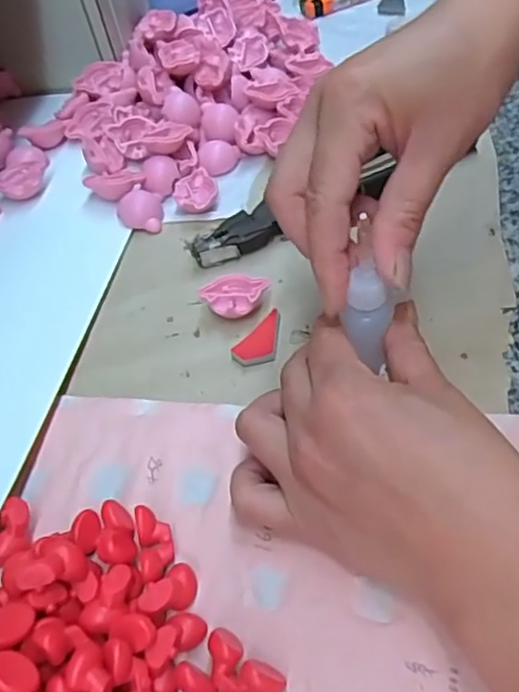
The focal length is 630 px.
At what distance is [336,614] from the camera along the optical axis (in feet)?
0.785

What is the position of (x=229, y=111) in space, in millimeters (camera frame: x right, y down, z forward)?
(-21, -165, 439)

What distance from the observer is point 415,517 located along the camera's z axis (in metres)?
0.212

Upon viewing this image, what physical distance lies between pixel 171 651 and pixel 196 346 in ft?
0.506

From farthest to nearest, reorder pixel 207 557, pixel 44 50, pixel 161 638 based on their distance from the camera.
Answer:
pixel 44 50 > pixel 207 557 > pixel 161 638

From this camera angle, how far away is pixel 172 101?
0.434m

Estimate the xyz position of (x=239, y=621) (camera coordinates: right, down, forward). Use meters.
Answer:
(-0.008, 0.106, 0.243)

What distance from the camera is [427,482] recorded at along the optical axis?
210 millimetres

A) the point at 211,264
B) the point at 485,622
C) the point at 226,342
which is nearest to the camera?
the point at 485,622

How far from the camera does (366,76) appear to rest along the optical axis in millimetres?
233

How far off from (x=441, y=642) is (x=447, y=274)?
0.630 ft

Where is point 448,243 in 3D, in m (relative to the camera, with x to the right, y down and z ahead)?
(0.109, -0.059, 0.360)

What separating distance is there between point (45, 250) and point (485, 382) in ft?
0.905

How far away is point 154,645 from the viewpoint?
228 mm

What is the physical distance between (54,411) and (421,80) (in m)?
0.227

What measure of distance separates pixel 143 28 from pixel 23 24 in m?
0.269

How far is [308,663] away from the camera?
0.756ft

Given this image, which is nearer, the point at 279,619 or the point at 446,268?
the point at 279,619

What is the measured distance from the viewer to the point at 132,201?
0.404 meters

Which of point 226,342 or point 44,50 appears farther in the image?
point 44,50

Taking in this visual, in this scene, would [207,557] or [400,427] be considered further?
[207,557]

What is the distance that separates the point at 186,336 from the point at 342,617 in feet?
0.542

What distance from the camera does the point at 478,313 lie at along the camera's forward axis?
324 mm
